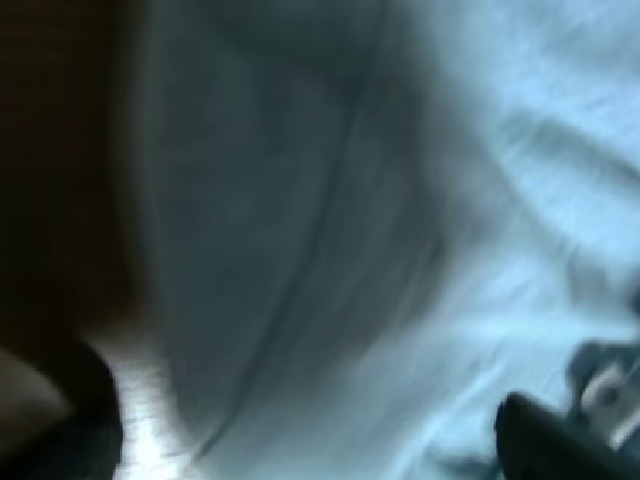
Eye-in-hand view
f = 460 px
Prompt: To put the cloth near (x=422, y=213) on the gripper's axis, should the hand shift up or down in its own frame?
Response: up

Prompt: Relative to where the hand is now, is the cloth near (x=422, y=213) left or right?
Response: right

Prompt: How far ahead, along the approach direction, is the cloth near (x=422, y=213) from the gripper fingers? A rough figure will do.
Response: 4cm

